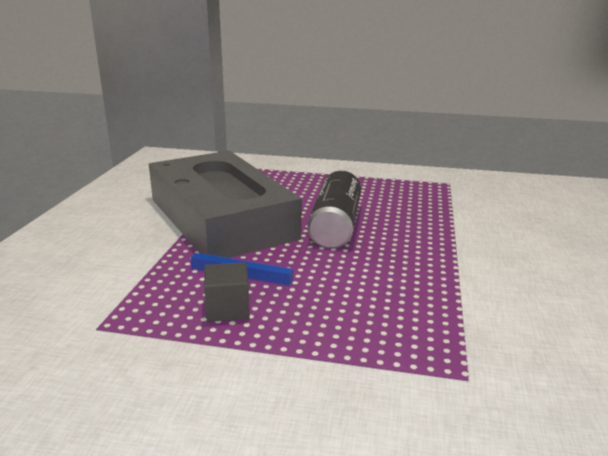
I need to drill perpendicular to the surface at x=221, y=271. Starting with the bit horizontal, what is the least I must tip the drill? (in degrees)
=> 90°
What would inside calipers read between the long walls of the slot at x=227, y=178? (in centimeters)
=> 5.3 centimetres
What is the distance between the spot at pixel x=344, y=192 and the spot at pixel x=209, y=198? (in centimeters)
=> 16.1 centimetres
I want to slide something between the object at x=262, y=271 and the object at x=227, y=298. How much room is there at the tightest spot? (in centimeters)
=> 3.3 centimetres
